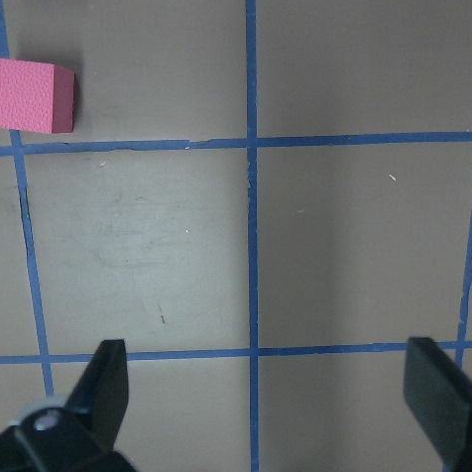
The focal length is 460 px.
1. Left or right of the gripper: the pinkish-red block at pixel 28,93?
Left.
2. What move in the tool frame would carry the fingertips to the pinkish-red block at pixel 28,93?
Left 19.6 centimeters / up 10.7 centimeters / forward 27.0 centimeters.
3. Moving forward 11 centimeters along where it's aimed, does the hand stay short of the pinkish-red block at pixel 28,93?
Yes.
